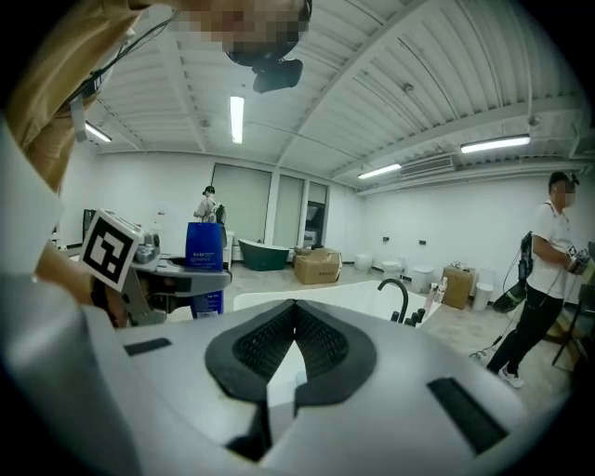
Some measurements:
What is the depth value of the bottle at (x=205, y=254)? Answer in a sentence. The depth of the bottle at (x=205, y=254) is 17 cm.
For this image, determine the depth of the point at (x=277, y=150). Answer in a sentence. The camera is separated from the point at (x=277, y=150) by 303 cm.
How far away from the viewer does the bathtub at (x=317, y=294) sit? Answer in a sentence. The bathtub at (x=317, y=294) sits 111 cm from the camera.
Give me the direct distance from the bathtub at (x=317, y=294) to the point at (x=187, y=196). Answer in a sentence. distance from the bathtub at (x=317, y=294) to the point at (x=187, y=196) is roughly 378 cm
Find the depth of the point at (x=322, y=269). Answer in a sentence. The distance from the camera to the point at (x=322, y=269) comes out to 268 cm.
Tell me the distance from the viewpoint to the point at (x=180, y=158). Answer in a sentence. The depth of the point at (x=180, y=158) is 275 cm.
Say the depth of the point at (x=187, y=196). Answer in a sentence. From the viewpoint of this photo, the point at (x=187, y=196) is 294 cm away.
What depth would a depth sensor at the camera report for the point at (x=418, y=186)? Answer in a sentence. In camera coordinates, the point at (x=418, y=186) has a depth of 289 cm.
